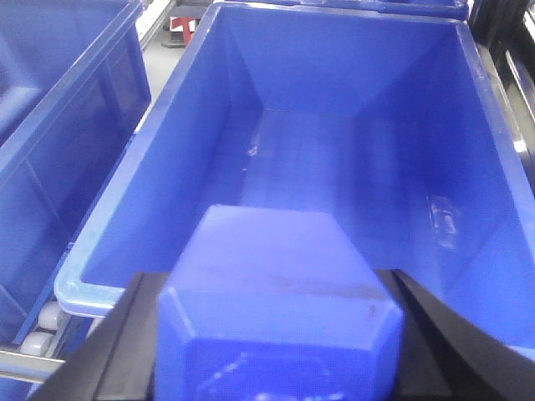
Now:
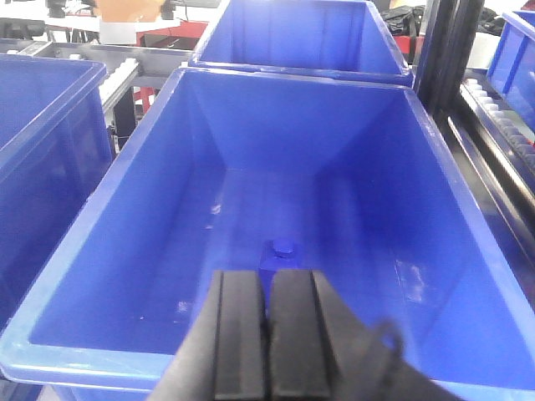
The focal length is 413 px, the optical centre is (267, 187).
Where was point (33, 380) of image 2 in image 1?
[85, 313]
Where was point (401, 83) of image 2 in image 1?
[454, 17]
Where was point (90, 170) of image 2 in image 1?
[132, 110]
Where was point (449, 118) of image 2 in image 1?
[507, 51]
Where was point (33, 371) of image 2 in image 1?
[85, 306]
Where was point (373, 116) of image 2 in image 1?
[420, 53]
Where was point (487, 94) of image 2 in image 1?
out of view
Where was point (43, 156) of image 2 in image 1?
[87, 100]
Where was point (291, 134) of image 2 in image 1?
[330, 73]
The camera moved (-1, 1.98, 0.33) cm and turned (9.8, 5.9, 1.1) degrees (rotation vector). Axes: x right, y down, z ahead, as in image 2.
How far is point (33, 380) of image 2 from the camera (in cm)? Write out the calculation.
Same point in image 1: (85, 313)
Lens distortion: small
Corrected for the turn = (85, 313) rotated by (-9.8, -5.9, -1.1) degrees = (19, 410)
Disparity in y = 410 − 380 = 30 px
Pixels from centre = 410 − 187 = 223 px
Depth = (focal length × move down − pixels from centre × move ahead) / disparity = (413 × 1.98 − 223 × 0.33) / 30 = (817.74 − 73.59) / 30 = 744.15 / 30 = 24.8 cm
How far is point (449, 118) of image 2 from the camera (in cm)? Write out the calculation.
Same point in image 1: (507, 51)
Lens distortion: small
Corrected for the turn = (507, 51) rotated by (-9.8, -5.9, -1.1) degrees = (443, 127)
Disparity in y = 127 − 118 = 9 px, too small to triangulate
Depth ≈ 75.8 cm
